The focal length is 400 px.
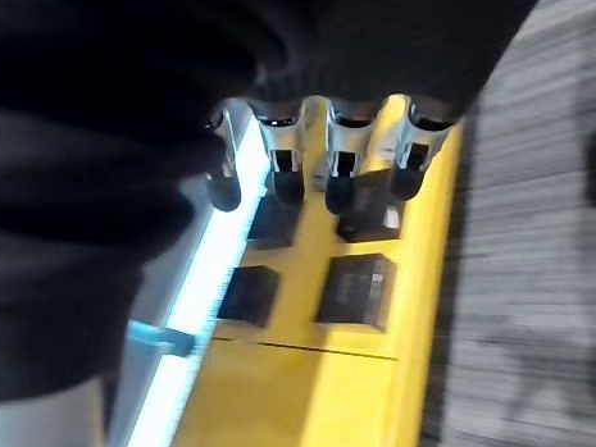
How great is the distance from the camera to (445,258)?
679mm

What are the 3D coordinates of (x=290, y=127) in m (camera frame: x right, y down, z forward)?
(-0.003, -0.040, 0.170)

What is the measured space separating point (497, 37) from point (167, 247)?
9.6 cm

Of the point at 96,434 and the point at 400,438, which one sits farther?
the point at 400,438

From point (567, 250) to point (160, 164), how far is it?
0.625 m

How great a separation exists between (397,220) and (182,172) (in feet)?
1.413

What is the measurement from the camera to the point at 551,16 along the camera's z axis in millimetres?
734

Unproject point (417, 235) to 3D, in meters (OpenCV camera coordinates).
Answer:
(0.149, 0.014, 0.499)

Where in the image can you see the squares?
(355, 290)

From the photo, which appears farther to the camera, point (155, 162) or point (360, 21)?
point (155, 162)

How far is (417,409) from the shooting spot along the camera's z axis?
49.3 cm

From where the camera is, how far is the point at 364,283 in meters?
0.502

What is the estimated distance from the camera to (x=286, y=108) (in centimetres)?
15.3

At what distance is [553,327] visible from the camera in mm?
540

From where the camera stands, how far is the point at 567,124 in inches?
25.13

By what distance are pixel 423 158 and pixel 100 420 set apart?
163mm

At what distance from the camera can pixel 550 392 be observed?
513mm

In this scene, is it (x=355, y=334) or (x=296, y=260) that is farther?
(x=296, y=260)
